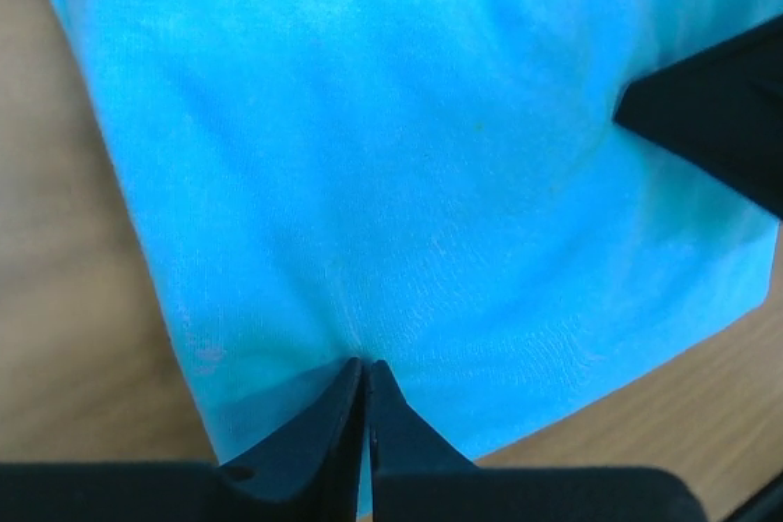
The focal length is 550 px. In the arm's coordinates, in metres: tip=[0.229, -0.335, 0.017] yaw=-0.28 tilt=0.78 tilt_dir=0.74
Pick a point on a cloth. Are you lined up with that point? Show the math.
Cloth: pixel (373, 162)
Where the gripper would land if lowered vertically: (364, 374)
Error right in the picture ≈ 0.003 m
Error up in the picture ≈ 0.056 m
Picture right, in the arm's axes = (cos(yaw), sin(yaw)) = (cos(-0.28), sin(-0.28)) = (0.961, -0.276)
Picture up, in the arm's axes = (-sin(yaw), cos(yaw)) = (0.276, 0.961)
Move = error right × picture right + error up × picture up = 0.003 × (0.961, -0.276) + 0.056 × (0.276, 0.961) = (0.018, 0.053) m
Target = tip + move = (0.229, -0.335) + (0.018, 0.053) = (0.247, -0.282) m
Length of the move = √(0.018² + 0.053²) = 0.056 m
Lined up (within 0.02 m)? 0.056 ≥ 0.02, so no
